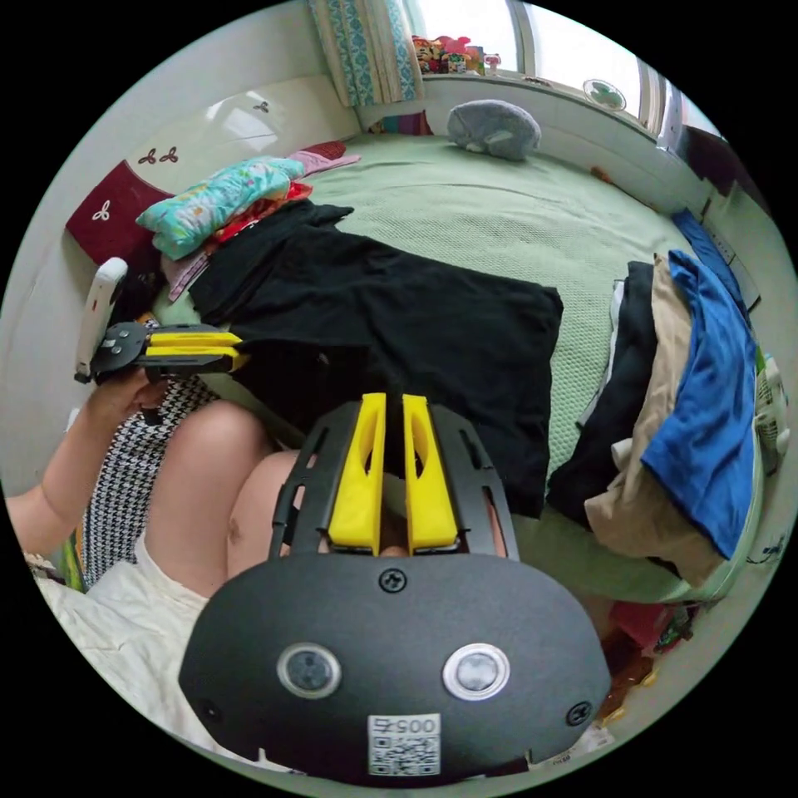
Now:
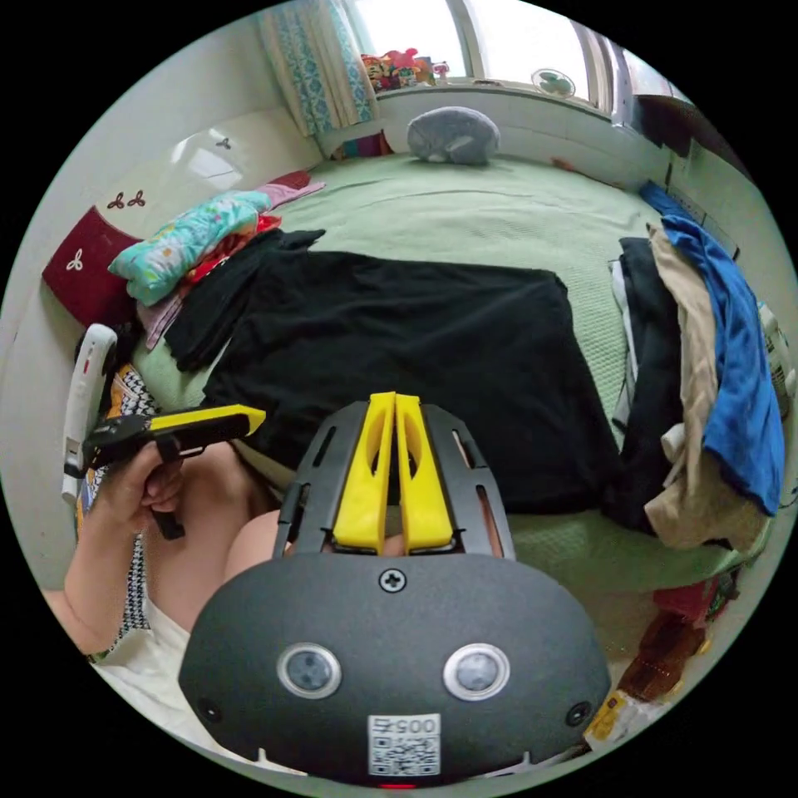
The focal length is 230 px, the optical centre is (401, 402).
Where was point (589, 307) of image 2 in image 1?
[582, 320]
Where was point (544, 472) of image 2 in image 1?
[500, 457]
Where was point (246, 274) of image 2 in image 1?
[273, 243]
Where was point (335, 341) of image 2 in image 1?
[346, 317]
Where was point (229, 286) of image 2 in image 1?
[256, 251]
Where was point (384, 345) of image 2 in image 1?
[387, 327]
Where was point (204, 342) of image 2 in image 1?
[228, 301]
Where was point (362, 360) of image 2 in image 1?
[367, 338]
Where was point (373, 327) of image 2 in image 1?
[381, 310]
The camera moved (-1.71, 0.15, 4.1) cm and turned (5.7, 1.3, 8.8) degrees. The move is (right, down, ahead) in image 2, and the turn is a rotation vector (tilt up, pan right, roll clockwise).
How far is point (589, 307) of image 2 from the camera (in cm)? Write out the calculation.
In image 1: (582, 320)
Lens distortion: too large to triangulate
Depth ~ 22.2 cm
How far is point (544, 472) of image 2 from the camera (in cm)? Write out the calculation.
In image 1: (500, 457)
Lens distortion: too large to triangulate
Depth ~ 16.2 cm
